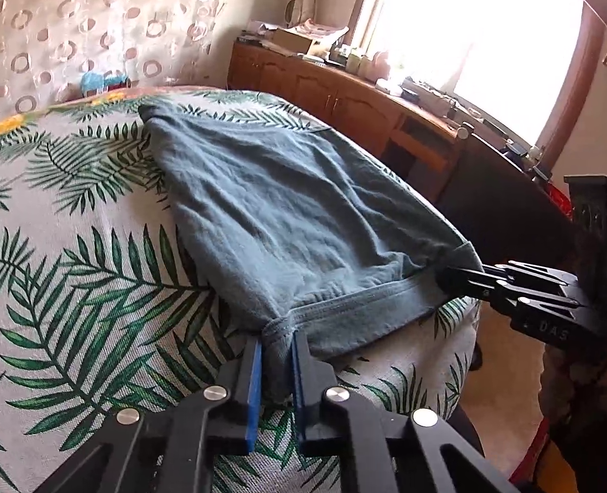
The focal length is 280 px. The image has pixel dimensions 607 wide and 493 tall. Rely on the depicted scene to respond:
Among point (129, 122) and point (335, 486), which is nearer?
point (335, 486)

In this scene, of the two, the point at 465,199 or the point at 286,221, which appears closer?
the point at 286,221

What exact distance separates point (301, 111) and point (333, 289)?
36.4 centimetres

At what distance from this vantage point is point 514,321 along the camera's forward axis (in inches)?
5.34

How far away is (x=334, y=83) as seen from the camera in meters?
1.338

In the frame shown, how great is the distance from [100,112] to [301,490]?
1.452 feet

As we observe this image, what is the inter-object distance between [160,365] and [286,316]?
6.4 cm

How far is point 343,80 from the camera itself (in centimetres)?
130.1

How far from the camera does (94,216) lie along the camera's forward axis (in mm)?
159

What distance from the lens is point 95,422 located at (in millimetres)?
79

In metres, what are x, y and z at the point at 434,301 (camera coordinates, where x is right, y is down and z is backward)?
(0.093, 0.037, -0.184)

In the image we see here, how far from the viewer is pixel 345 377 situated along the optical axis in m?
0.136

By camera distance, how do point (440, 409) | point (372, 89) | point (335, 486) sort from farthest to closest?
point (372, 89)
point (440, 409)
point (335, 486)

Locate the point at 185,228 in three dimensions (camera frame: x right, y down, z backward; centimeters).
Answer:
(-7.1, -1.2, -16.2)

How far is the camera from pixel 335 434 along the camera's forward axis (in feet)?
0.203

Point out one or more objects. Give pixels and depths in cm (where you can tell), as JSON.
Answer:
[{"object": "wooden cabinet", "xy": [331, 94], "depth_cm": 138.0}, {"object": "palm-leaf bedspread", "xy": [31, 292]}, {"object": "blue-grey pants", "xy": [284, 220], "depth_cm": 19.8}, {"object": "window", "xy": [482, 36]}]

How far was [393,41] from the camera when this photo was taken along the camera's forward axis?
4.740 feet

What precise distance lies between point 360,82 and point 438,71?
573mm
